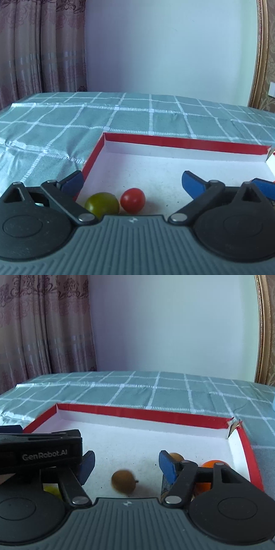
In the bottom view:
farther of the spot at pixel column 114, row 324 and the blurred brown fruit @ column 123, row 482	The spot at pixel column 114, row 324
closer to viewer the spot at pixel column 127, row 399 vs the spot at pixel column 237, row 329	The spot at pixel column 127, row 399
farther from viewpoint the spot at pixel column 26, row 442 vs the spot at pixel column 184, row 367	The spot at pixel column 184, row 367
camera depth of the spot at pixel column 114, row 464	191 mm
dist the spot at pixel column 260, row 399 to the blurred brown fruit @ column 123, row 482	448 mm
